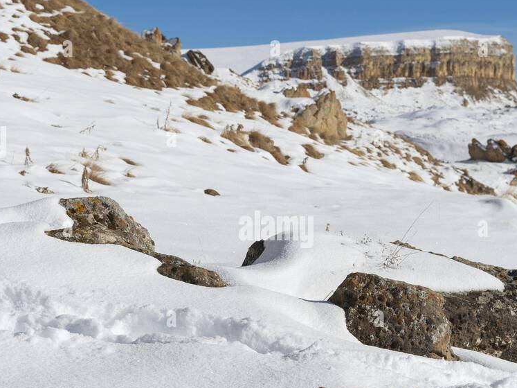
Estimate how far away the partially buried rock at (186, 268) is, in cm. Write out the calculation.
Endpoints: (155, 258), (227, 282)
Real span ≈ 41.4 cm
Span in the image = √((227 − 155)² + (282 − 258)²) = 76 px
Focal length ≈ 670 px
Depth = focal length × real span / span in the image = 670 × 41.4 / 76 = 365.0 cm
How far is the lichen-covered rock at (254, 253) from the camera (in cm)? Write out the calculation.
Endpoints: (262, 239), (244, 266)
Real span ≈ 24.0 cm
Span in the image = √((262 − 244)² + (266 − 239)²) = 32 px
Depth = focal length × real span / span in the image = 670 × 24.0 / 32 = 502.5 cm
